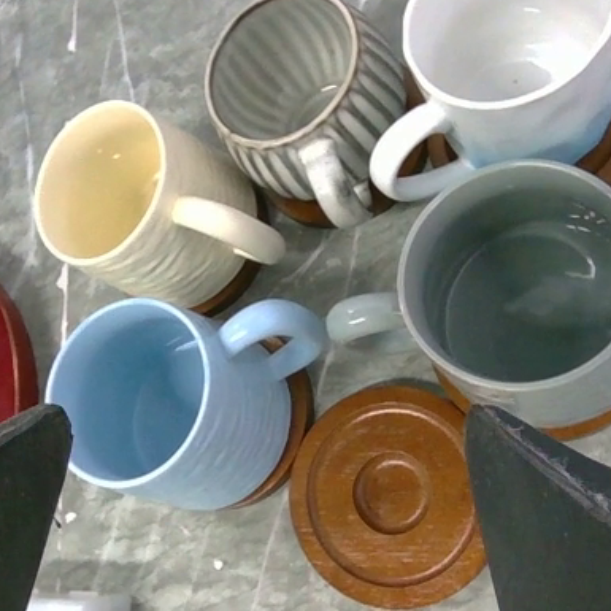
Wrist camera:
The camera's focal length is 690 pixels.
How long is the light blue cup located at (169, 389)? Round it.

approx. 5 inches

I'd like to know the width of the light blue cup located at (169, 389). Round it.

approx. 3 inches

In the actual world, the striped mug located at (305, 76) is how far from the white cup located at (514, 18)? Round it.

approx. 5 inches

please estimate depth for the grey-green cup located at (524, 302)
Round it.

approx. 13 inches

Estimate the distance that separates the grey-green cup located at (524, 302) and the light blue cup located at (169, 389). Round it.

approx. 8 inches

What's the camera's distance to the striped mug located at (305, 76)? Round it.

approx. 15 inches

